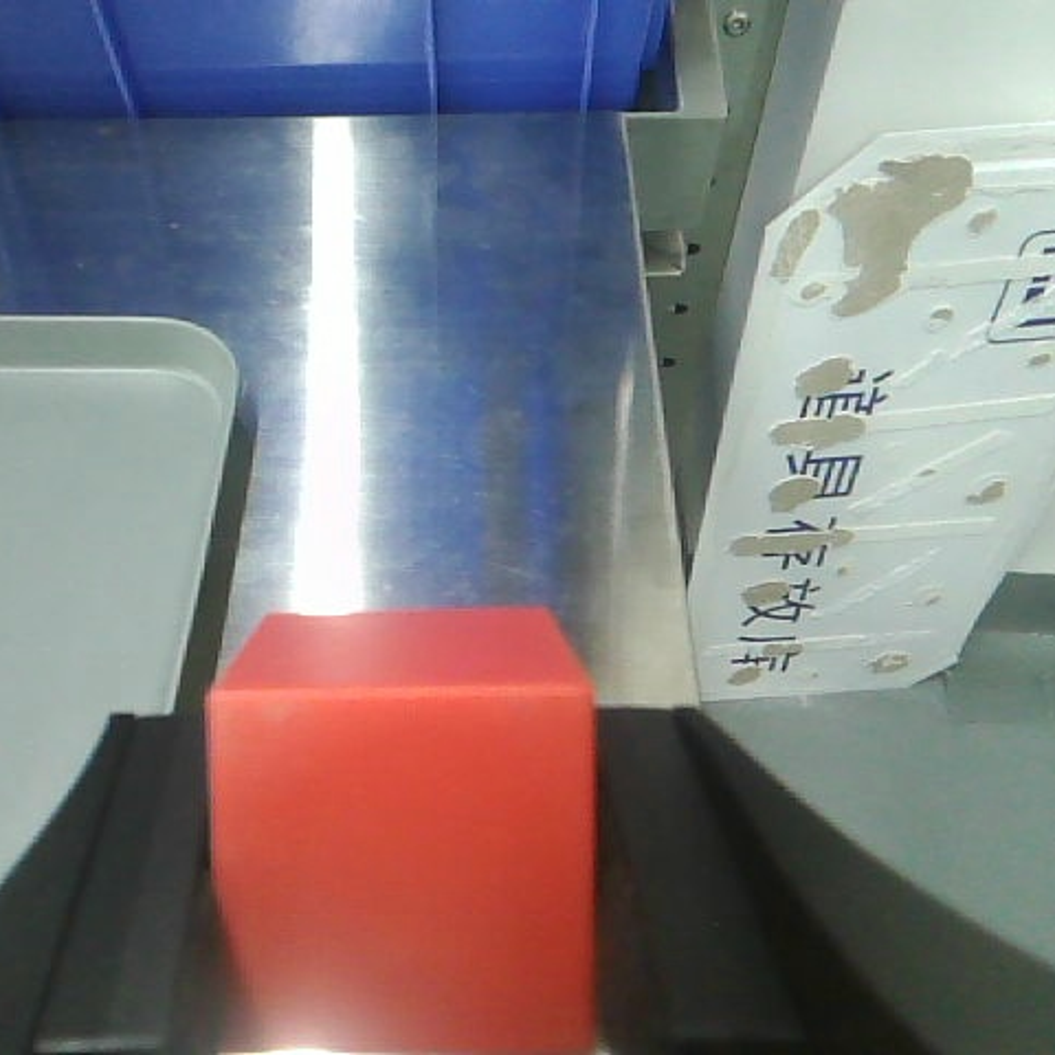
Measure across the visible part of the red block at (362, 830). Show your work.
Real size ≈ 3.3 cm
Endpoints: (212, 830), (596, 830)
Size in the image = 596 - 212 = 384 px
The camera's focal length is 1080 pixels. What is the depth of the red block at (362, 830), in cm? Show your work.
Distance = focal length · real size / size in the image = 1080 · 3.3 / 384 = 9.3 cm
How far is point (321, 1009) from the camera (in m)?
0.10
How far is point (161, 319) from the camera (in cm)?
36.8
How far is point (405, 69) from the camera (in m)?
0.47
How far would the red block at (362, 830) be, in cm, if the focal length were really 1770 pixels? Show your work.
Distance = focal length · real size / size in the image = 1770 · 3.3 / 384 = 15.2 cm
